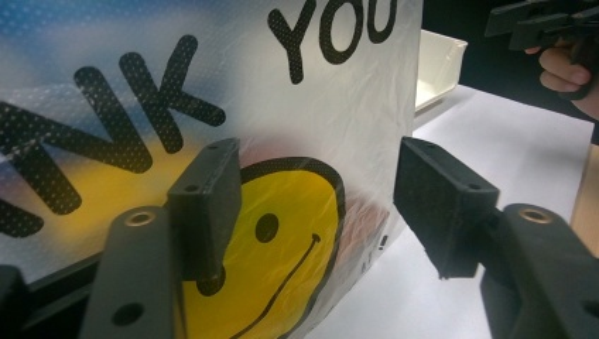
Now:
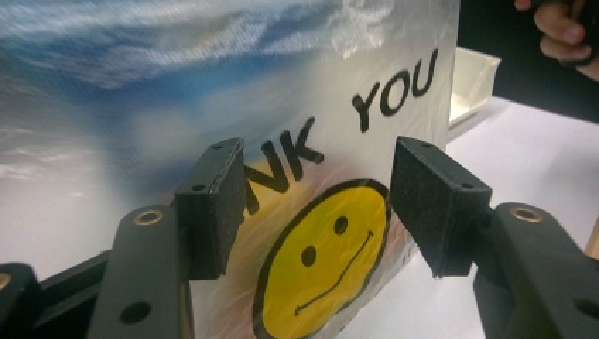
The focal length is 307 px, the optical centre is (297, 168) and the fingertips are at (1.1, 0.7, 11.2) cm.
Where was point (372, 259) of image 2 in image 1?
[318, 273]
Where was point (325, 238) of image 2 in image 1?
[241, 247]
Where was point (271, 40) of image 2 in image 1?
out of view
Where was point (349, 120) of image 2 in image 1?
[268, 59]
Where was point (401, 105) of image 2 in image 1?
[353, 48]
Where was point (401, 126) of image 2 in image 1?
[355, 82]
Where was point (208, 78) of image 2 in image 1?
out of view
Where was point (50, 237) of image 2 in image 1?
out of view
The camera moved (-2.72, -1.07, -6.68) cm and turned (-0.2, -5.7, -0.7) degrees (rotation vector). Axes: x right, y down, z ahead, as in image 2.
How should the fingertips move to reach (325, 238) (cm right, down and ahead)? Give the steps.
Match in image 1: (241, 247)
Lens distortion: small
With the camera's turn undone = (241, 247) rotated by (0.2, 5.7, 0.7) degrees = (271, 244)
Parallax in x = 271 - 325 = -54 px
Pixels from centre = 271 - 297 = -26 px
Depth = (focal length · move right - pixels from centre · move ahead) / parallax = (307 · (-2.72) - (-26) · (-6.68)) / (-54) = (-835.04 - 173.68) / (-54) = -1008.72 / (-54) = 18.7 cm
Right of the camera = (x - centre x) · depth / focal length = (325 - 297) · 18.7 / 307 = 1.7 cm
Down from the camera = (y - centre y) · depth / focal length = (238 - 168) · 18.7 / 307 = 4.3 cm
From the fingertips = (right, down, depth) - fingertips = (1.7, 4.3, 18.7) - (1.1, 0.7, 11.2) = (0.6, 3.6, 7.5) cm
Would closing now pinch that exact spot? no
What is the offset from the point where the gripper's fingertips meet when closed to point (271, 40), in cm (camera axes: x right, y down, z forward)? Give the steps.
Match in image 1: out of view, so can't triangulate
Estimated depth ≈ 12.0 cm
Right of the camera = (x - centre x) · depth / focal length = (271 - 297) · 12.0 / 307 = -1.0 cm
Down from the camera = (y - centre y) · depth / focal length = (40 - 168) · 12.0 / 307 = -5.0 cm
From the fingertips = (right, down, depth) - fingertips = (-1.0, -5.0, 12.0) - (1.1, 0.7, 11.2) = (-2.1, -5.7, 0.8) cm
Would closing now pinch that exact spot? no
